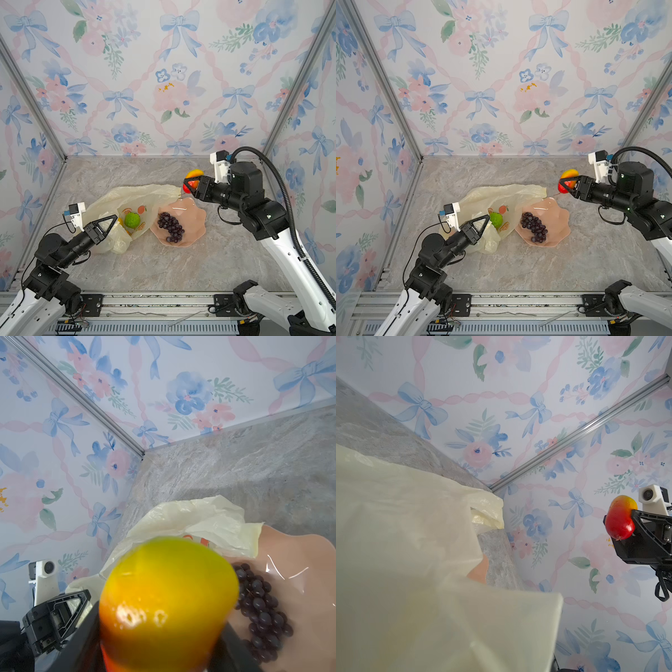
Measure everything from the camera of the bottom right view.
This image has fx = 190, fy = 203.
Q: please estimate depth for the red-yellow mango located at [620, 517]
(in inches)
A: Close to 11.7 in.
Q: Measure the red-yellow mango located at [620, 517] for me, longest side. (in inches)
A: around 2.8 in
